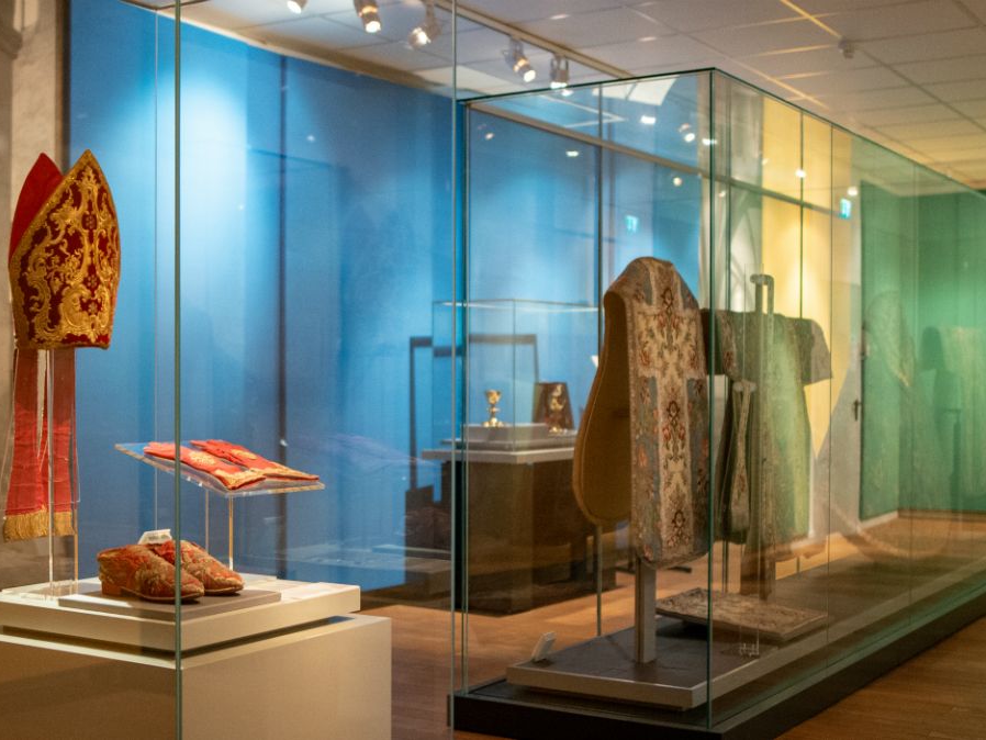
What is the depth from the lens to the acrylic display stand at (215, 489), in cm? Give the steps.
Edges: (113, 445), (234, 564)
True size parallel to the image plane ≈ 30.6 cm
Size in pixels = √((234 − 113)² + (564 − 445)²) = 170 px
Focal length ≈ 1460 px
Depth = focal length × true size ÷ size in pixels = 1460 × 30.6 ÷ 170 = 262.8 cm
